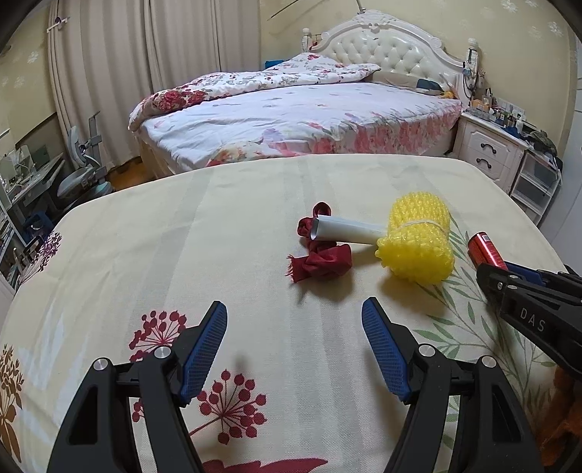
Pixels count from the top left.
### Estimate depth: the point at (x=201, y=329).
about 3.5 inches

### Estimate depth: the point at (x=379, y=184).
about 10.1 inches

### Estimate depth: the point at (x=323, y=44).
about 74.8 inches

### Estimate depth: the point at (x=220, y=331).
about 4.1 inches

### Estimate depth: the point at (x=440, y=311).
about 5.4 inches

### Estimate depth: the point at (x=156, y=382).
about 2.2 inches

